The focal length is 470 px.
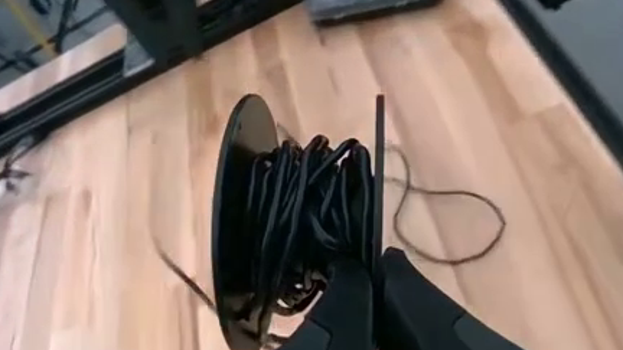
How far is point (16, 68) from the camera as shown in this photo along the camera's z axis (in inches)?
101.50

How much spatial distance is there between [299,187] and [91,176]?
538 millimetres

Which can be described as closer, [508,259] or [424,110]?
[508,259]

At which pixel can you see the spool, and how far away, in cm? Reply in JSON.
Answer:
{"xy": [281, 241], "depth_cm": 12.1}

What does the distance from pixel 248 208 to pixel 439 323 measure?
6.7 centimetres

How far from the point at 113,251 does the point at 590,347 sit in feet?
1.468

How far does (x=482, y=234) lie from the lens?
349 mm

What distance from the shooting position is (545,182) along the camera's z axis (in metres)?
0.350

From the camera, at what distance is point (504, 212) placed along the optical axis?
13.84 inches

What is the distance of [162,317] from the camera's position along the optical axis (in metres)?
0.429

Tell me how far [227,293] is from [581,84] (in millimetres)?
379

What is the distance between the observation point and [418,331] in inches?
2.69

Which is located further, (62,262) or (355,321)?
(62,262)

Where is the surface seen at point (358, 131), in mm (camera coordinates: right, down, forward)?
(46, -41, 454)

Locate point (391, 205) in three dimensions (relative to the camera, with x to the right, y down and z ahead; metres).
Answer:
(0.068, 0.026, 0.396)

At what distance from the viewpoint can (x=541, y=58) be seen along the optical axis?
41.4 cm

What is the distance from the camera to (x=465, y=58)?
1.471 ft

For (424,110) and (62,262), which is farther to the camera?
(62,262)
